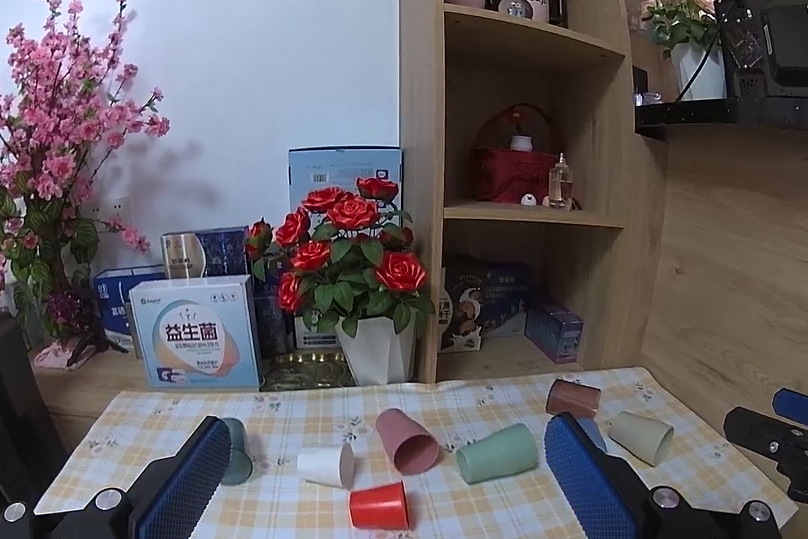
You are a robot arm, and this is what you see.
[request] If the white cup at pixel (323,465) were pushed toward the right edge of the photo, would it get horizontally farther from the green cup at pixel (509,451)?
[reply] no
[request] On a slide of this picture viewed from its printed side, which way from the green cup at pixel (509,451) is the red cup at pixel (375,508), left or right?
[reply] left
